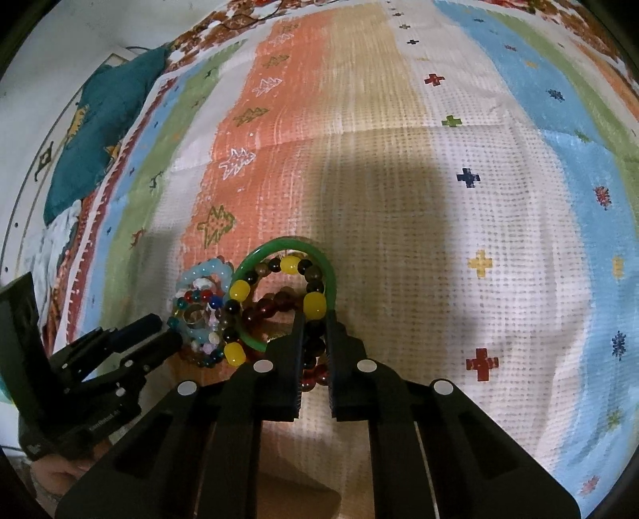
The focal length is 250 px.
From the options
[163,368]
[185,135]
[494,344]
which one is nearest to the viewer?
[494,344]

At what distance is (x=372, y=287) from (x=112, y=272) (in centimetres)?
33.1

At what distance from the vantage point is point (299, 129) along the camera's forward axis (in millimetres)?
196

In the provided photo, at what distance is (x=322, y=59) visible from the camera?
0.229 metres

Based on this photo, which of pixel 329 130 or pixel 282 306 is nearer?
pixel 282 306

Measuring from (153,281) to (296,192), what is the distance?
166mm

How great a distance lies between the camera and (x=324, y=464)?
115mm

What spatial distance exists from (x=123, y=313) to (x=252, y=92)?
311 millimetres

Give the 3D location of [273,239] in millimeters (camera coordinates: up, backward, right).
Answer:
(15, -165, -31)

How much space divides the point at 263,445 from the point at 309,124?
0.843 ft

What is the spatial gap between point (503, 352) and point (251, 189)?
21.2 cm

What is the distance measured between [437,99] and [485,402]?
0.741 feet

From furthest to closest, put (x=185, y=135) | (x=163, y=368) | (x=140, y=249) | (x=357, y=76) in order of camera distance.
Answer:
(x=185, y=135) → (x=140, y=249) → (x=357, y=76) → (x=163, y=368)

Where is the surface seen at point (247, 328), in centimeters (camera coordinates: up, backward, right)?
(-4.3, -15.0, -4.6)

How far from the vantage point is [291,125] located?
0.201 metres

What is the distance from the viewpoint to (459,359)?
0.110 meters

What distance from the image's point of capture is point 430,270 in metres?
0.130

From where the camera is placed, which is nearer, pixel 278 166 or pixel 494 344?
pixel 494 344

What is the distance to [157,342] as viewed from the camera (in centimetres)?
14.3

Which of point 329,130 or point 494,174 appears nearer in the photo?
point 494,174

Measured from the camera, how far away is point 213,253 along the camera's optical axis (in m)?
0.185

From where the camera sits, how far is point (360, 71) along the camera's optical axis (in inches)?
7.89

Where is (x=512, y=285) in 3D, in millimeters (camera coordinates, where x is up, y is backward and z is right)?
(-14, -109, 112)
